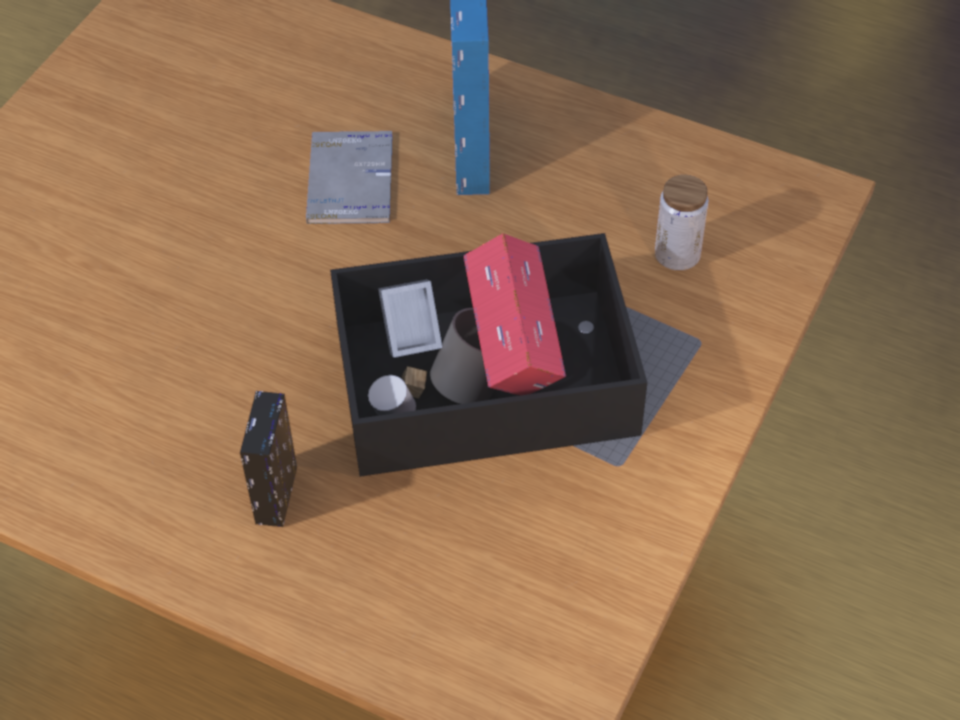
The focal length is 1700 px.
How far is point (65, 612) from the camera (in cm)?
281.2
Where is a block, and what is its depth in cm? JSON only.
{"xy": [414, 381], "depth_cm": 227.9}
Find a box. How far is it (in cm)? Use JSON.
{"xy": [269, 458], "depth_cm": 206.5}
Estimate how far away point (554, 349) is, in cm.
218.0
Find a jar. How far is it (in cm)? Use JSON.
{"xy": [681, 222], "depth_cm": 235.9}
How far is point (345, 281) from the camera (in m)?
2.310
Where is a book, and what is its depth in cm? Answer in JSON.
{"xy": [349, 177], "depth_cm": 255.0}
